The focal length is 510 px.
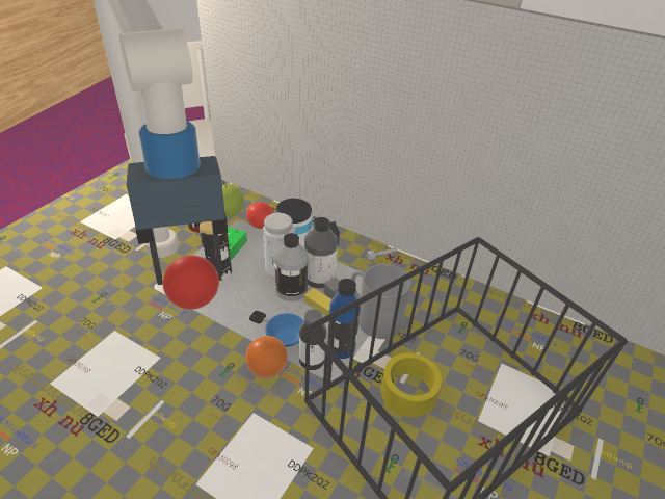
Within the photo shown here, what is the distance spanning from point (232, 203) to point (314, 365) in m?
0.475

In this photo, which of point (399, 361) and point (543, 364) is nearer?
point (399, 361)

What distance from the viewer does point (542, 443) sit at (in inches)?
31.91

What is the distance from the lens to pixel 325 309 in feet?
3.270

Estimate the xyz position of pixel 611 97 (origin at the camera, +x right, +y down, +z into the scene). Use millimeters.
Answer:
(571, -311, 1035)

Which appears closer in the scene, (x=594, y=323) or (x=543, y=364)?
(x=594, y=323)

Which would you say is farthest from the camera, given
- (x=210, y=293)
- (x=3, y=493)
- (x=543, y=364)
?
(x=543, y=364)

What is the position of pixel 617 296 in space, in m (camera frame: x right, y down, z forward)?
(0.717, 0.119, 1.273)

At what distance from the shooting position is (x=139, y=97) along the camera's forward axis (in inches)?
35.27

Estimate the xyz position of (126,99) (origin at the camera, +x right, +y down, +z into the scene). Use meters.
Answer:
(-0.359, -0.261, 0.881)

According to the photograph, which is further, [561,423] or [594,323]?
[561,423]

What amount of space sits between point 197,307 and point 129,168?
0.192 meters

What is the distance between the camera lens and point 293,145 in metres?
1.550

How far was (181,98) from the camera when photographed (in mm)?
526

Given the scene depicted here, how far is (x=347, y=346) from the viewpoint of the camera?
910mm

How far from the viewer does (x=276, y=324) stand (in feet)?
3.186

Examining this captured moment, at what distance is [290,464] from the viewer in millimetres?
776

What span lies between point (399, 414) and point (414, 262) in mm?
391

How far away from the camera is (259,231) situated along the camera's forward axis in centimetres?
120.2

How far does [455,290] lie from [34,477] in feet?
2.676

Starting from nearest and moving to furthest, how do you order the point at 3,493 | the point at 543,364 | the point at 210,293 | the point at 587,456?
1. the point at 210,293
2. the point at 3,493
3. the point at 587,456
4. the point at 543,364

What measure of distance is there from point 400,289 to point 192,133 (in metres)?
0.437

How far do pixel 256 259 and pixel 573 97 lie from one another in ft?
2.506
